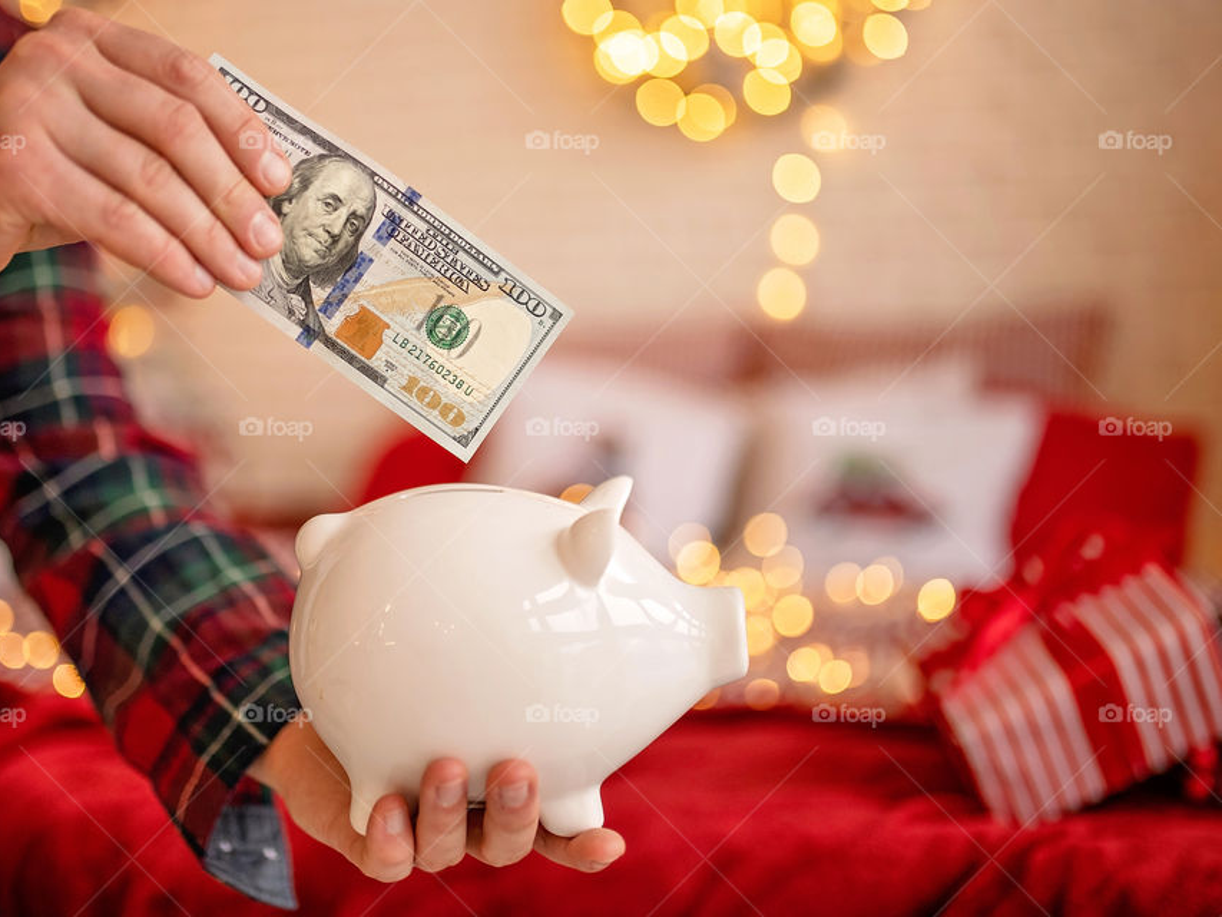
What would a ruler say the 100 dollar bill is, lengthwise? Along its longest axis, the 100 dollar bill measures 6.7 inches.
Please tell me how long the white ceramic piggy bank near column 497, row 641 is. The longest measurement of the white ceramic piggy bank near column 497, row 641 is around 5.5 inches.
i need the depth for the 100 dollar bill The camera is separated from the 100 dollar bill by 21.5 inches.
